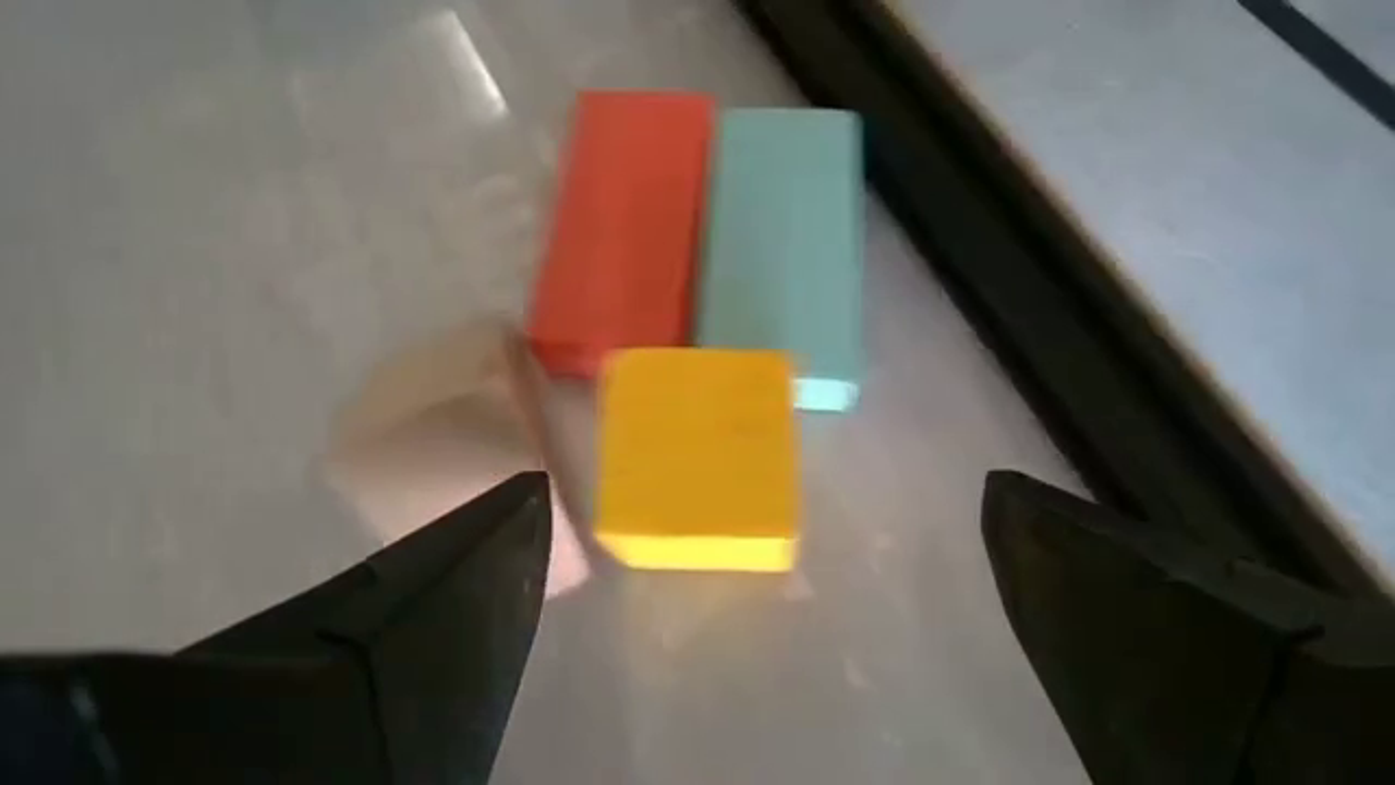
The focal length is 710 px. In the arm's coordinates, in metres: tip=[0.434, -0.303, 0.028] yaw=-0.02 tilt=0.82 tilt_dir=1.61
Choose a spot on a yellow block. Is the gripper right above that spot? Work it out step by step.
Yellow block: pixel (696, 456)
Where the gripper would land: (764, 515)
Offset right in the image ≈ -0.009 m
Offset up in the image ≈ 0.006 m
Image right, in the arm's axes = (cos(yaw), sin(yaw)) = (cos(-0.02), sin(-0.02)) = (1.000, -0.020)
Image up, in the arm's axes = (-sin(yaw), cos(yaw)) = (0.020, 1.000)
Move = offset right * image right + offset up * image up = -0.009 * (1.000, -0.020) + 0.006 * (0.020, 1.000) = (-0.009, 0.006) m
Target = tip + move = (0.434, -0.303) + (-0.009, 0.006) = (0.425, -0.297) m
Distance to move = sqrt((-0.009)^2 + 0.006^2) = 0.011 m
Lined up (within 0.02 m)? 0.011 < 0.02, so yes
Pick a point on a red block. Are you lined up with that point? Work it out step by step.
Red block: pixel (626, 230)
Where the gripper would land: (764, 515)
Offset right in the image ≈ -0.024 m
Offset up in the image ≈ 0.058 m
Image right, in the arm's axes = (cos(yaw), sin(yaw)) = (cos(-0.02), sin(-0.02)) = (1.000, -0.020)
Image up, in the arm's axes = (-sin(yaw), cos(yaw)) = (0.020, 1.000)
Move = offset right * image right + offset up * image up = -0.024 * (1.000, -0.020) + 0.058 * (0.020, 1.000) = (-0.023, 0.058) m
Target = tip + move = (0.434, -0.303) + (-0.023, 0.058) = (0.411, -0.245) m
Distance to move = sqrt((-0.023)^2 + 0.058^2) = 0.062 m
Lined up (within 0.02 m)? 0.062 >= 0.02, so no
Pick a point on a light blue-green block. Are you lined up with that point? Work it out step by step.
Light blue-green block: pixel (787, 249)
Where the gripper would land: (764, 515)
Offset right in the image ≈ 0.007 m
Offset up in the image ≈ 0.051 m
Image right, in the arm's axes = (cos(yaw), sin(yaw)) = (cos(-0.02), sin(-0.02)) = (1.000, -0.020)
Image up, in the arm's axes = (-sin(yaw), cos(yaw)) = (0.020, 1.000)
Move = offset right * image right + offset up * image up = 0.007 * (1.000, -0.020) + 0.051 * (0.020, 1.000) = (0.008, 0.051) m
Target = tip + move = (0.434, -0.303) + (0.008, 0.051) = (0.442, -0.252) m
Distance to move = sqrt(0.008^2 + 0.051^2) = 0.052 m
Lined up (within 0.02 m)? 0.052 >= 0.02, so no
